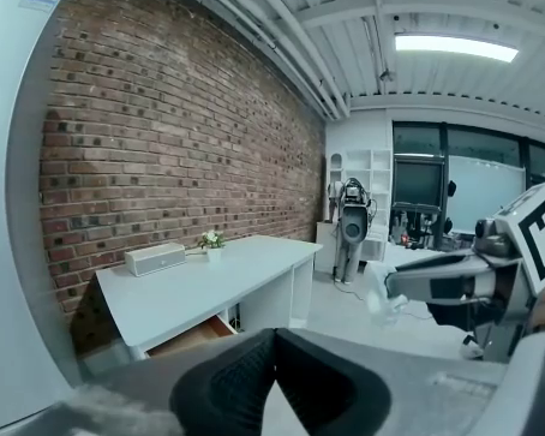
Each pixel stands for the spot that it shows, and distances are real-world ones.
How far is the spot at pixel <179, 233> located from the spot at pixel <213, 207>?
29.2cm

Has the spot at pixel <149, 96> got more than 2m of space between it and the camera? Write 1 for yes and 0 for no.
0

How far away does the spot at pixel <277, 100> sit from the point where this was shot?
172.4cm

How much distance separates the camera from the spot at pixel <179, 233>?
97.1cm

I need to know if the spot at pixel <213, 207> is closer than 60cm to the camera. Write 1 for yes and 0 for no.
0

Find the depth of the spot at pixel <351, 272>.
211.3cm

